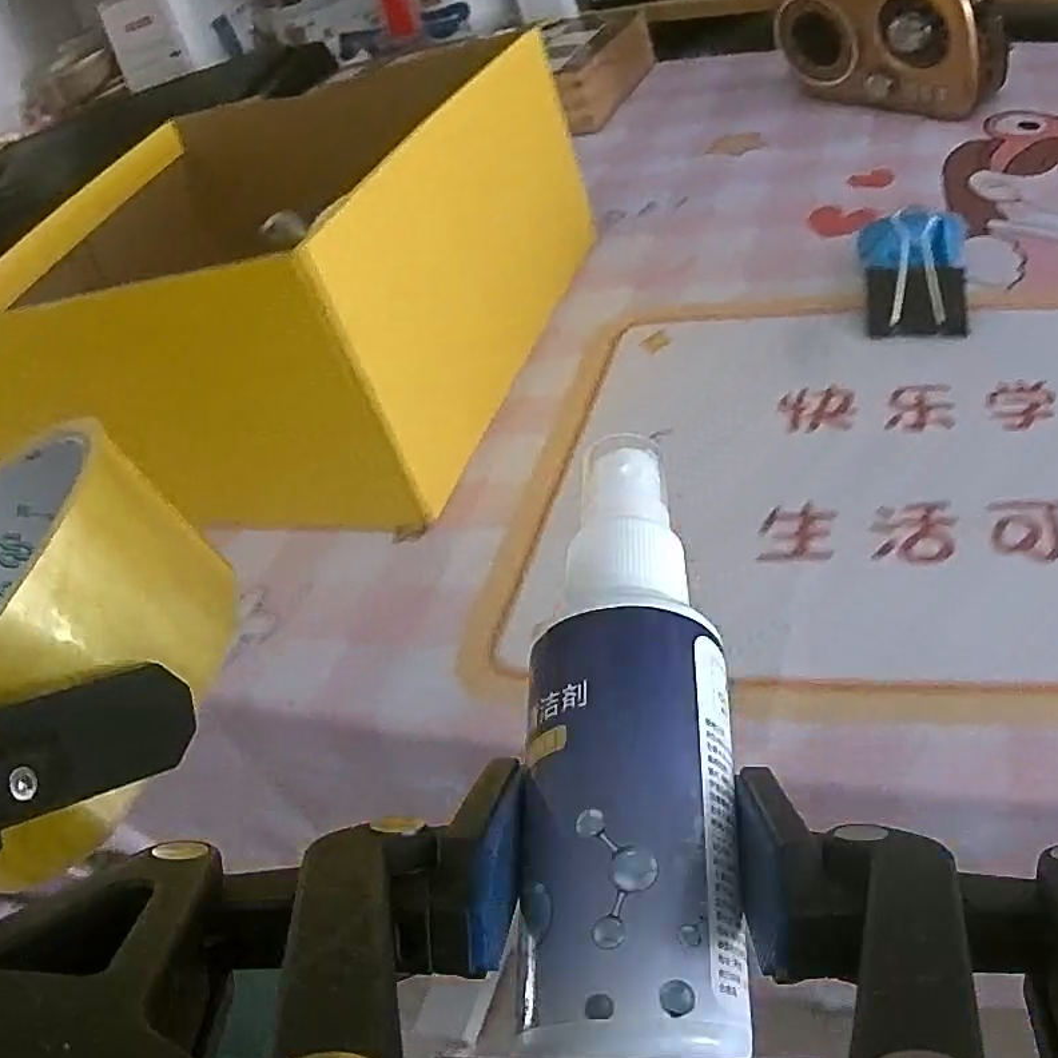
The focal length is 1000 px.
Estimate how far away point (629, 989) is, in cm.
10.3
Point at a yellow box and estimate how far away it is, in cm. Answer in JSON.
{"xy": [329, 376], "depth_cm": 31.0}
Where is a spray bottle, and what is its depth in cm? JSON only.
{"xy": [633, 961], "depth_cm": 10.5}
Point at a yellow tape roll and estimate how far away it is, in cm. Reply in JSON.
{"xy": [62, 575], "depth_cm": 14.6}
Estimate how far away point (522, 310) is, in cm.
41.6
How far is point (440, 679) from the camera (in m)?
0.304
